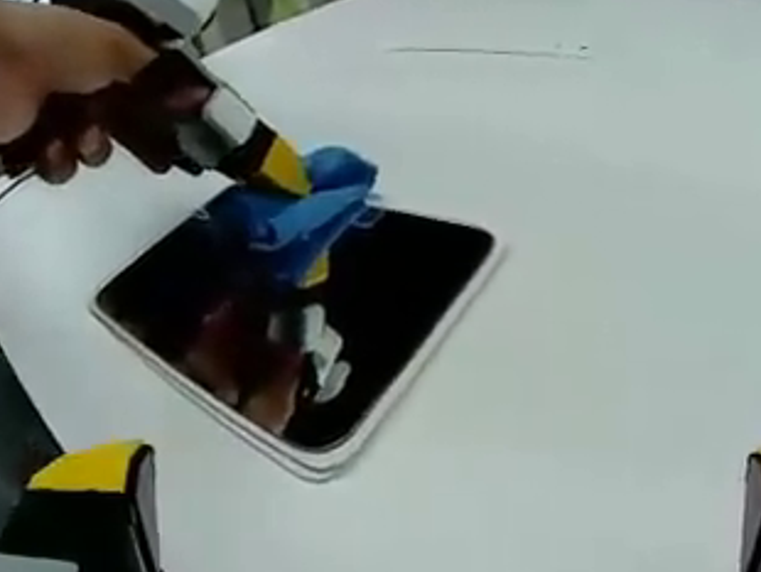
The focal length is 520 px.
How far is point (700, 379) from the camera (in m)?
0.19
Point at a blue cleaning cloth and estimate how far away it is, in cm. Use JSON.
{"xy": [283, 229], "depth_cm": 30.1}
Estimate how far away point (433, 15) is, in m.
0.78
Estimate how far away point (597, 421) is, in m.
0.18
